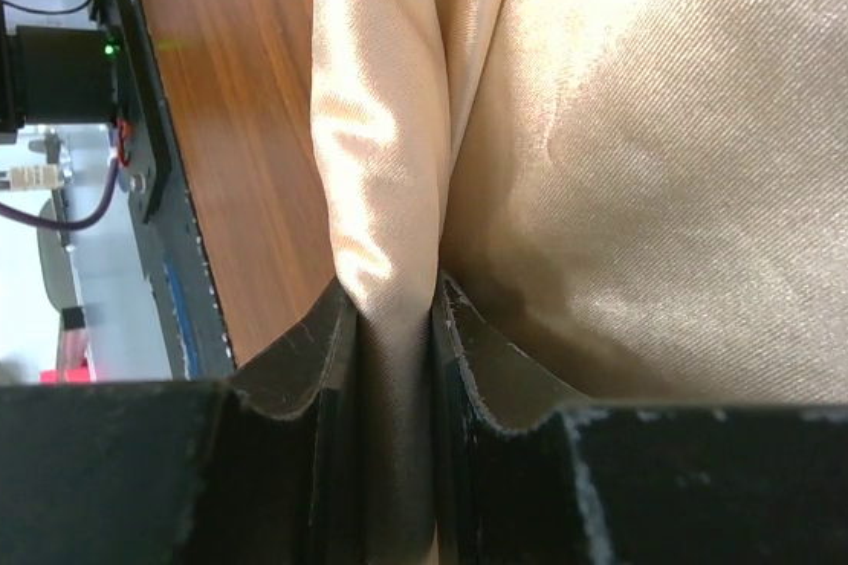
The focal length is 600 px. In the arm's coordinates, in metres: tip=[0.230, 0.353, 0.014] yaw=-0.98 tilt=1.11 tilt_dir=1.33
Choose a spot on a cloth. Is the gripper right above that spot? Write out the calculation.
Cloth: at (598, 45)
Where the gripper would land: (429, 274)
Offset right in the picture: about 0.050 m
Offset up in the picture: about 0.053 m
Picture right, in the arm's axes = (cos(yaw), sin(yaw)) = (cos(-0.98), sin(-0.98)) = (0.557, -0.830)
Picture up, in the arm's axes = (-sin(yaw), cos(yaw)) = (0.830, 0.557)
Move = offset right * picture right + offset up * picture up = 0.050 * (0.557, -0.830) + 0.053 * (0.830, 0.557) = (0.072, -0.012) m
Target = tip + move = (0.230, 0.353) + (0.072, -0.012) = (0.302, 0.341) m
Distance to move = sqrt(0.072^2 + (-0.012)^2) = 0.073 m
Lined up (within 0.02 m)? 0.073 >= 0.02, so no
